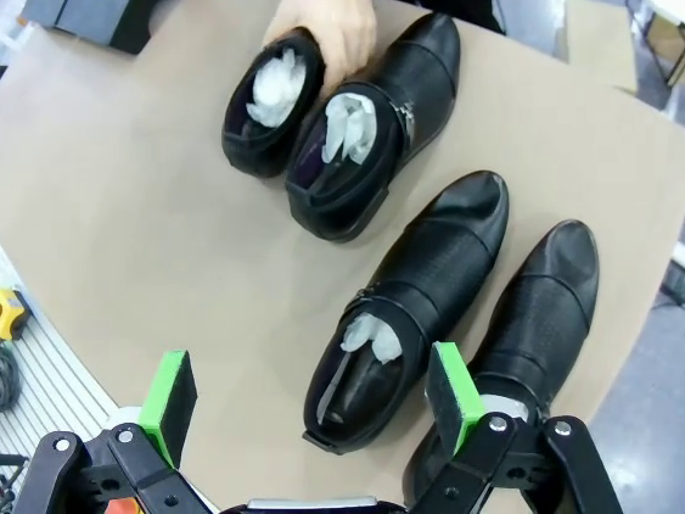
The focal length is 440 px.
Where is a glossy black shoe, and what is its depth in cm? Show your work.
Position in the image: (430, 277)
Edges: (369, 284), (444, 335)
Apparent size = sqrt((444 - 369)**2 + (335 - 284)**2) = 91 px
True size ~ 7.0 cm
Depth = focal length * true size / apparent size = 440 * 7.0 / 91 = 33.8 cm
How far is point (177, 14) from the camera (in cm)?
62.0
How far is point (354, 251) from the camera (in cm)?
42.5
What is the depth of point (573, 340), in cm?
29.6
